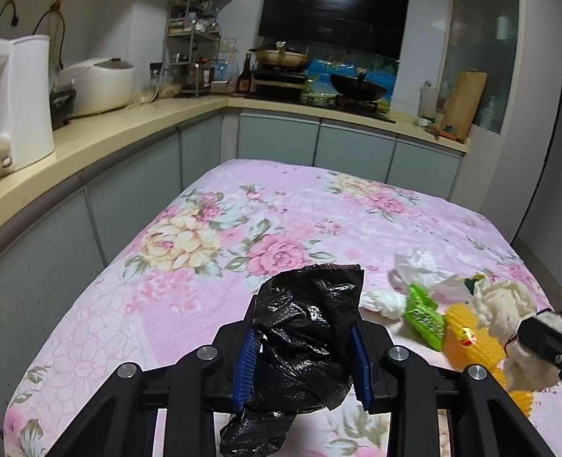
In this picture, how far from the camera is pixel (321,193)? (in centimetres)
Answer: 48.3 centimetres
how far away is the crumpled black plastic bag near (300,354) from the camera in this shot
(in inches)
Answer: 3.4 inches
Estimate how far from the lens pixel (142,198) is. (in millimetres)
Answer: 613 millimetres
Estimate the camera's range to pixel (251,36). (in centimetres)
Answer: 135.0 centimetres
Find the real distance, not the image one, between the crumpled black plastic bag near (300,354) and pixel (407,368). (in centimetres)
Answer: 3.8 centimetres
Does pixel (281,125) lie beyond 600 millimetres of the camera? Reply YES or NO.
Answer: YES
